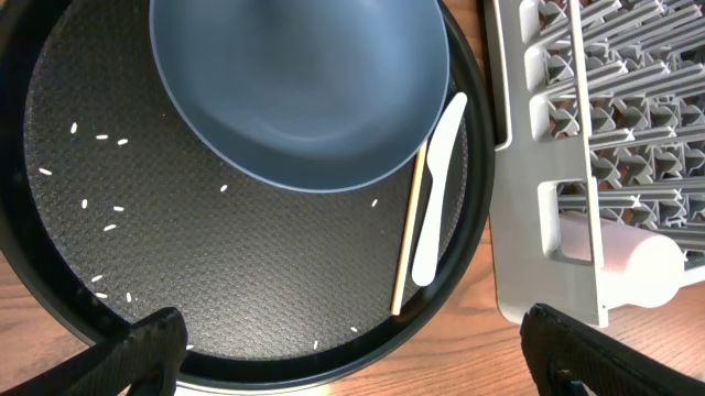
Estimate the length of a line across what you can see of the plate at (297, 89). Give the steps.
Physical size: about 18.8 cm
Edges: (170, 96), (444, 96)
Size in pixels = 444 - 170 = 274 px
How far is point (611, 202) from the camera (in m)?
0.350
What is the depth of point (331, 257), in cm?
28.6
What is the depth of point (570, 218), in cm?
32.6
